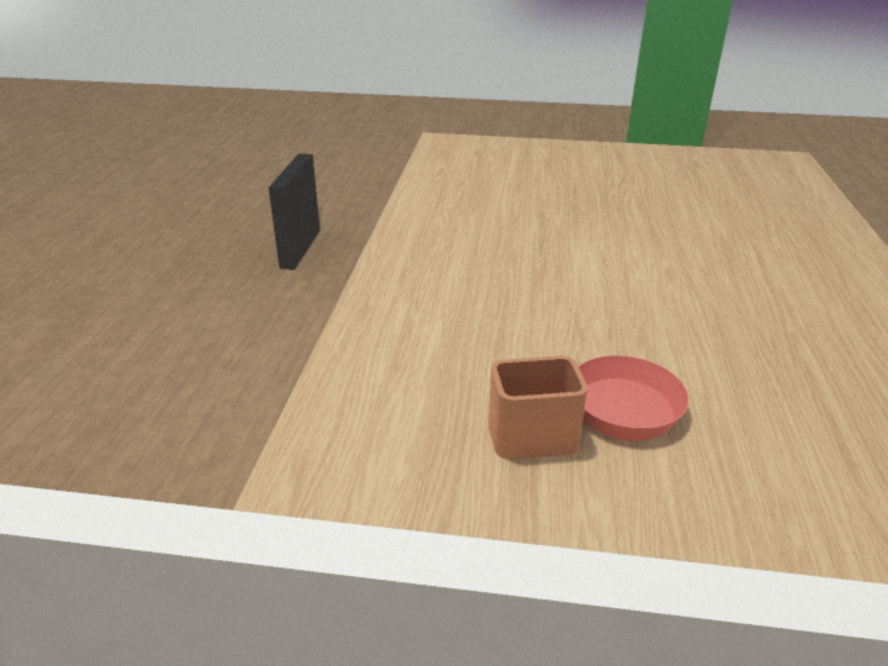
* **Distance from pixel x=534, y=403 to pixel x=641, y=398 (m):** 0.21 m
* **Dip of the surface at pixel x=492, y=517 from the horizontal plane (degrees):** 0°
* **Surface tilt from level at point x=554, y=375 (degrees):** 90°
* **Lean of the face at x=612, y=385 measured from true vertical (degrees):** 89°
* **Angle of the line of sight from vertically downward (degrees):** 56°
